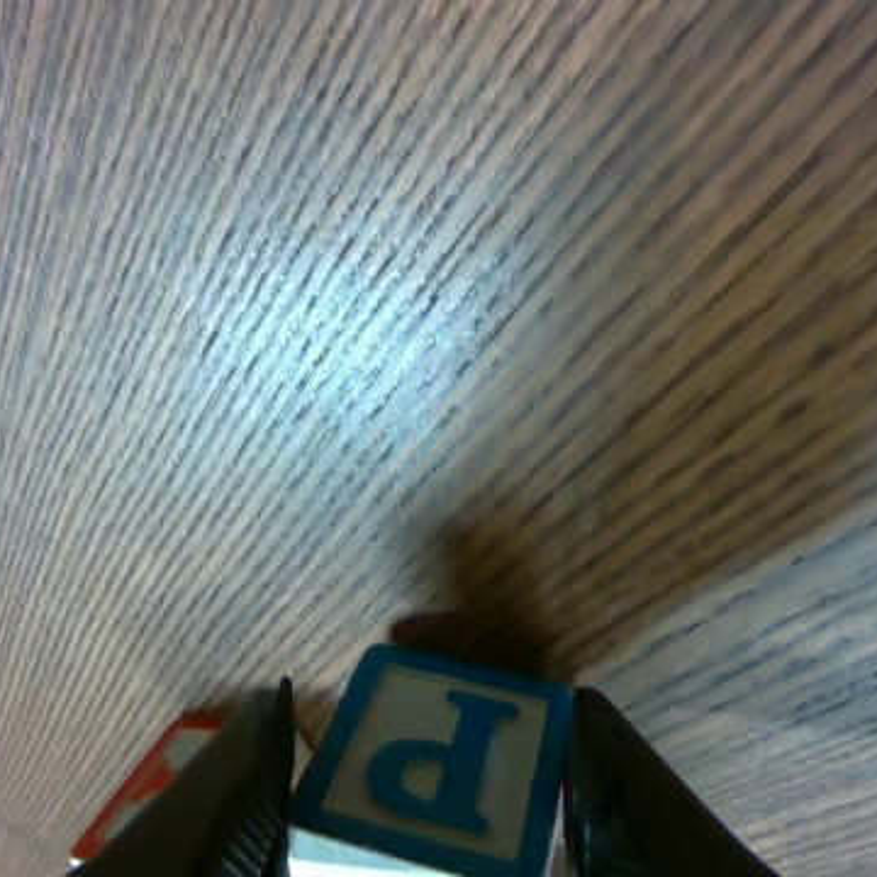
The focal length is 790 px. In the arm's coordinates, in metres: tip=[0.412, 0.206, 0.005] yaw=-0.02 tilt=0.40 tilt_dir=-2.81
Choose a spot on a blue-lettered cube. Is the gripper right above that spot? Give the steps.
Blue-lettered cube: pixel (439, 766)
Going straight down, the gripper lands at: (426, 726)
Error right in the picture: about 0.002 m
Error up in the picture: about -0.003 m
Picture right, in the arm's axes = (cos(yaw), sin(yaw)) = (cos(-0.02), sin(-0.02)) = (1.000, -0.020)
Picture up, in the arm's axes = (-sin(yaw), cos(yaw)) = (0.020, 1.000)
Move = error right * picture right + error up * picture up = 0.002 * (1.000, -0.020) + (-0.003) * (0.020, 1.000) = (0.002, -0.003) m
New position = tip + move = (0.412, 0.206) + (0.002, -0.003) = (0.414, 0.203) m
Distance to move = sqrt(0.002^2 + (-0.003)^2) = 0.004 m
Lined up (within 0.02 m)? 0.004 < 0.02, so yes
